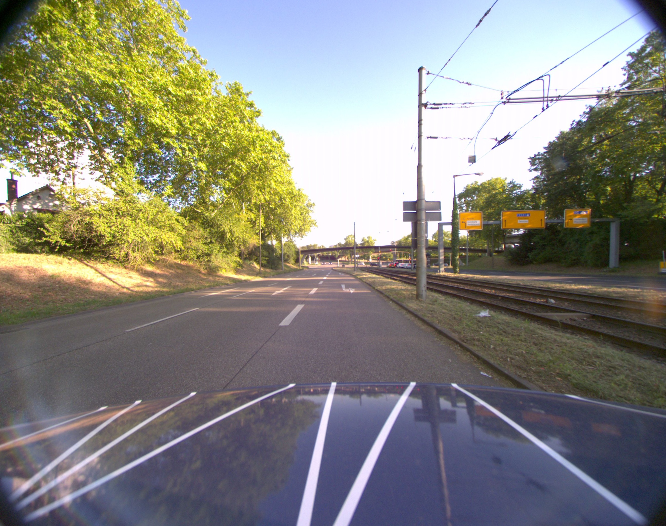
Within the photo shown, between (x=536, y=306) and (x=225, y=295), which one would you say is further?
(x=225, y=295)

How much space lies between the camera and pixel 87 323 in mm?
7448

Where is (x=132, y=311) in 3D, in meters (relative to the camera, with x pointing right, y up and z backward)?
(-8.13, -1.82, -9.40)

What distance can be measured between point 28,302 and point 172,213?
1013 centimetres

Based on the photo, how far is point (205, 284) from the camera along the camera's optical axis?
18466 mm

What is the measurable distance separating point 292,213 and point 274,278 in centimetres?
1714

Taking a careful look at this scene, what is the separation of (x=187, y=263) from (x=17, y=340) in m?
18.9

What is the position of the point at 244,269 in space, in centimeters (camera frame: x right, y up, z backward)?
(-1285, -49, -3333)

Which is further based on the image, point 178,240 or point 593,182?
point 593,182

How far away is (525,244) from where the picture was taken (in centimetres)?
3931

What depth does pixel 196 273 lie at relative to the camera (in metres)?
21.9

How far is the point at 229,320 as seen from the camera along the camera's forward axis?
23.7 ft

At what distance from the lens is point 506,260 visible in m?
42.1

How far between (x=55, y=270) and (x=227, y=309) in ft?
35.5

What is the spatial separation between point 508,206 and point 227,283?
136ft

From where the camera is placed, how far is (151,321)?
7420mm

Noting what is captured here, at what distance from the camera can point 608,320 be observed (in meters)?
6.36

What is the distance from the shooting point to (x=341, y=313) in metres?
7.60

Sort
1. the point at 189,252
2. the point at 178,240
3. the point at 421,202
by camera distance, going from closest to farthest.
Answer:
the point at 421,202
the point at 178,240
the point at 189,252

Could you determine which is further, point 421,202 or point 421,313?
point 421,202

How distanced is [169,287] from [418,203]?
53.2 ft

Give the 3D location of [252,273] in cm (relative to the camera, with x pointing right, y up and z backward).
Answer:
(-1099, -106, -3157)

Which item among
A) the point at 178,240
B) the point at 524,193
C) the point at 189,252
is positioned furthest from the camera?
the point at 524,193
